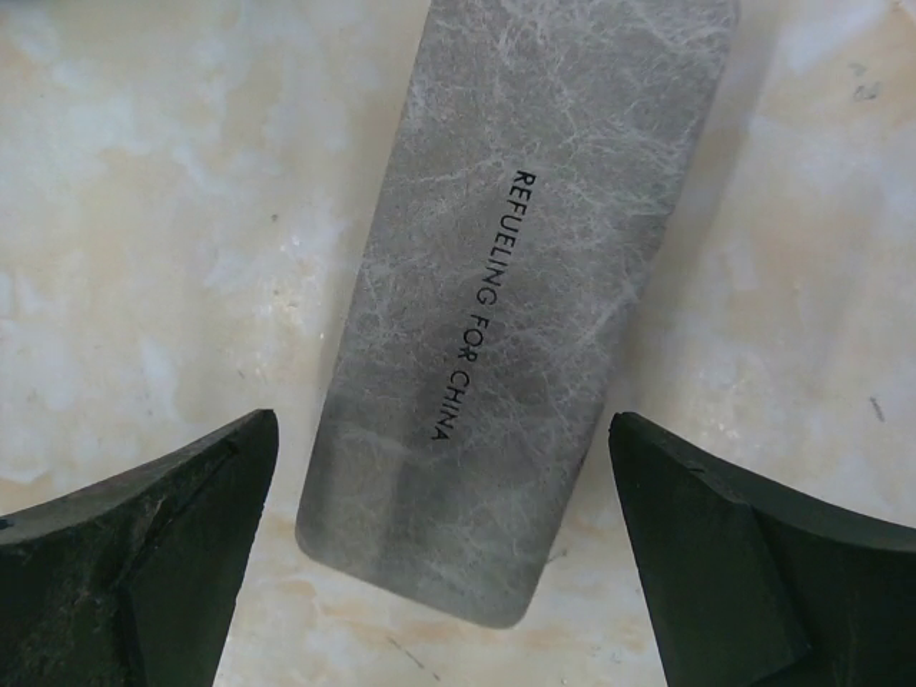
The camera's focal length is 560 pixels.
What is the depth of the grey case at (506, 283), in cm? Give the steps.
Actual size ≈ 6.2 cm
Edges: (368, 244), (625, 317)
Size in the image = √((625 - 368)² + (317 - 244)²) = 267 px
Distance = focal length × actual size / size in the image = 560 × 6.2 / 267 = 13.0 cm
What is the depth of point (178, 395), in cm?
18.6
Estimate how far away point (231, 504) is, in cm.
11.9
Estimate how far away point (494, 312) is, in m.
0.13
